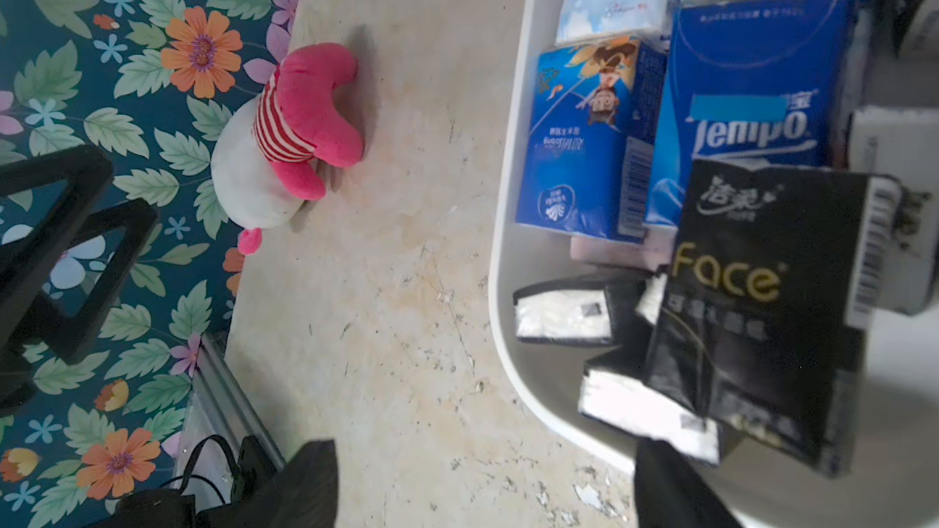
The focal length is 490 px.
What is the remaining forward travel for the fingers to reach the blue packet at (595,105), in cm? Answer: 12cm ahead.
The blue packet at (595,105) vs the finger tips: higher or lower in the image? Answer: In the image, the blue packet at (595,105) appears higher than the finger tips.
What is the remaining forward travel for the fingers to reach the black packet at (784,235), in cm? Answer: 4cm ahead.
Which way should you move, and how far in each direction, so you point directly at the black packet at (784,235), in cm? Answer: It needs 8cm right and 3cm up.
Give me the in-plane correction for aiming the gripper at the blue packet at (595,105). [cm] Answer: That's 5cm right and 3cm up.
